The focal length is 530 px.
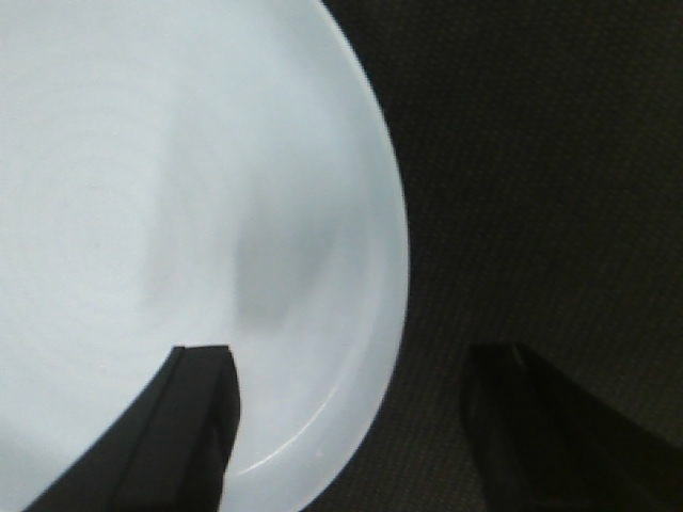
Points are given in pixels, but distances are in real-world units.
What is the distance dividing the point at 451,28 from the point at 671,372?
9.4 centimetres

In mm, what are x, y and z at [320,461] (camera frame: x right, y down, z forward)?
(-5, 56, 133)

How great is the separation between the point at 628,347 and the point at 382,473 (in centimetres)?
7.2

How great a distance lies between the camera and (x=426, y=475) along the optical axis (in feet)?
0.47

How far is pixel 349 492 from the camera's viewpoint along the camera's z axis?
0.15 meters

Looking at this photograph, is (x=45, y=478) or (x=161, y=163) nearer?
(x=161, y=163)

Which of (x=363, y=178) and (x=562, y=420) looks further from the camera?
(x=363, y=178)

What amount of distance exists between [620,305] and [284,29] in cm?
9.8

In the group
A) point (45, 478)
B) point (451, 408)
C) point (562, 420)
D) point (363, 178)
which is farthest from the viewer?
point (45, 478)

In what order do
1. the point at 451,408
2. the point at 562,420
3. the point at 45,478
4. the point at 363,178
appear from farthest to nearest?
the point at 45,478 → the point at 451,408 → the point at 363,178 → the point at 562,420

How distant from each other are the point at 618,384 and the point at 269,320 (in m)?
0.09

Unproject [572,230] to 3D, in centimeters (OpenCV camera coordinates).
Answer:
(5.3, -0.2, 12.3)

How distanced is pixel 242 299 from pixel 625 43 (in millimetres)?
104

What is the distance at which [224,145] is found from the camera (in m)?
0.13

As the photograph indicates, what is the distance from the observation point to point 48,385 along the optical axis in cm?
15.7

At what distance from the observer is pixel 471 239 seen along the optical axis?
0.423 feet

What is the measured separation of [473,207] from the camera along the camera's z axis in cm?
12.7

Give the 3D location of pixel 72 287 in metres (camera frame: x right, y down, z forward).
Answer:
(-0.074, 0.013, 0.147)

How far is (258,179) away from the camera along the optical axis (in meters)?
0.13

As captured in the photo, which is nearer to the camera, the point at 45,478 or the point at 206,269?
the point at 206,269

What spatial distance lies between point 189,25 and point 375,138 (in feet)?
0.16

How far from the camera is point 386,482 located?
5.81 inches

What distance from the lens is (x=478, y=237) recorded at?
0.13m
